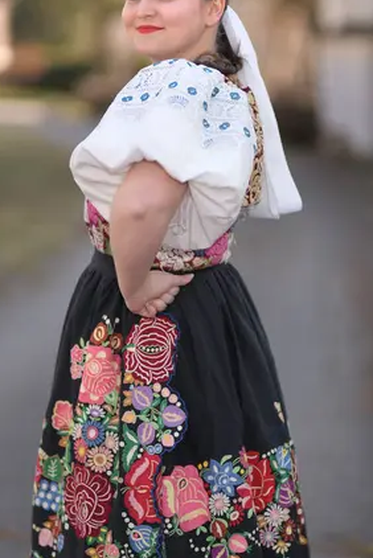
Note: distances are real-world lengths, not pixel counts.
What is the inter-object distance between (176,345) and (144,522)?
37 cm

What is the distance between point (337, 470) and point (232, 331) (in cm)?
253

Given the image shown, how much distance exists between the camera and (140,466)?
280 centimetres

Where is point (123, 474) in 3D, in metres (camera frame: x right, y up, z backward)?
(-0.13, -0.40, -2.82)

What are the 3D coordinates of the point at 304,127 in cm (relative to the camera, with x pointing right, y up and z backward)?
(185, 236, -2161)

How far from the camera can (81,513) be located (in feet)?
9.50

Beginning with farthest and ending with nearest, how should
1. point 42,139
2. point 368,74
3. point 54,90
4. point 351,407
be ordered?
point 54,90
point 42,139
point 368,74
point 351,407

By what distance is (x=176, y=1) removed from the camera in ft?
9.12

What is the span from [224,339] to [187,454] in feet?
0.82

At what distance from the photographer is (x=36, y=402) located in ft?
20.7

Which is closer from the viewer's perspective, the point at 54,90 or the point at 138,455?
the point at 138,455

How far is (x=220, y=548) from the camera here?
284 centimetres

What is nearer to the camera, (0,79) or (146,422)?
(146,422)

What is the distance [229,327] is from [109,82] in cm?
3164

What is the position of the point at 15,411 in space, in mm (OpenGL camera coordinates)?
(-764, -593, -6142)

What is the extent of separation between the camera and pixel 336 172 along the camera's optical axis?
58.8ft

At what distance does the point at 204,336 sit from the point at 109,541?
18.4 inches

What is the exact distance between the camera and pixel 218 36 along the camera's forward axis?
2965 mm

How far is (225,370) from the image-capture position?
2861 millimetres

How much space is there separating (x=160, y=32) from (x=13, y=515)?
245cm

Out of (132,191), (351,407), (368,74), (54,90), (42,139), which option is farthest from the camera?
(54,90)

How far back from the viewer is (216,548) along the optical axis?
2835mm

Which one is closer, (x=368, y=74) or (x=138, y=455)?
(x=138, y=455)
